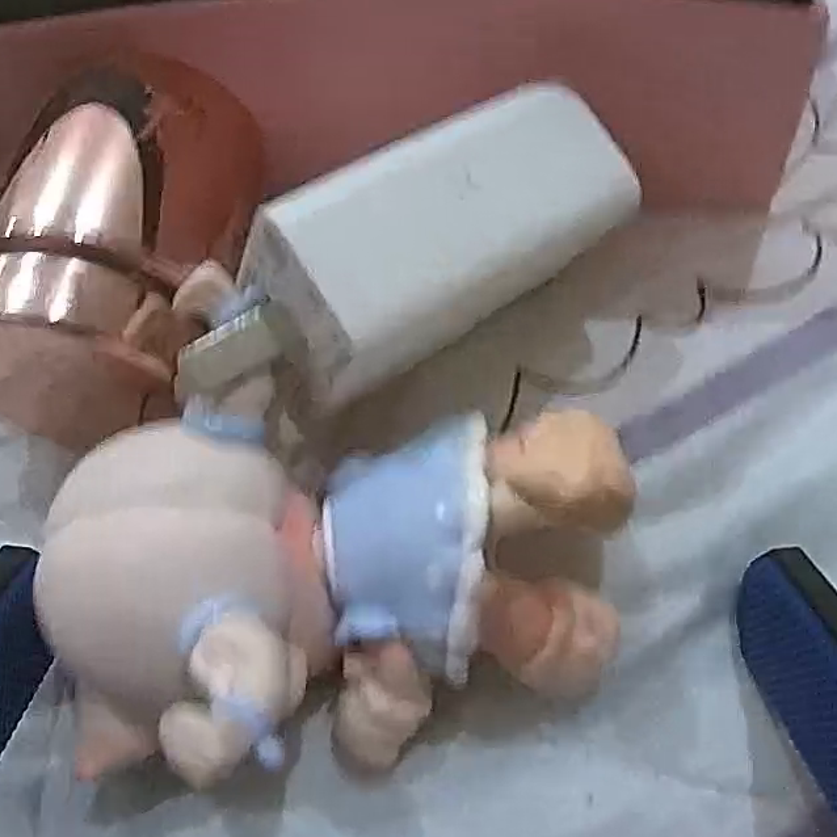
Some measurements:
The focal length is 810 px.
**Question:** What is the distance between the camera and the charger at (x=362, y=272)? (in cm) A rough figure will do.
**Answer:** 9 centimetres or so.

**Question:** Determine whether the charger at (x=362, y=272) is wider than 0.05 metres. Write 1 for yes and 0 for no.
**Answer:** 0

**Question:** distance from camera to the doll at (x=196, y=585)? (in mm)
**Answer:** It's roughly 84 millimetres from the lens.

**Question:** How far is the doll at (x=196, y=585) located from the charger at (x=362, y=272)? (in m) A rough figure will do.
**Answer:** I'd say 0.04 metres.

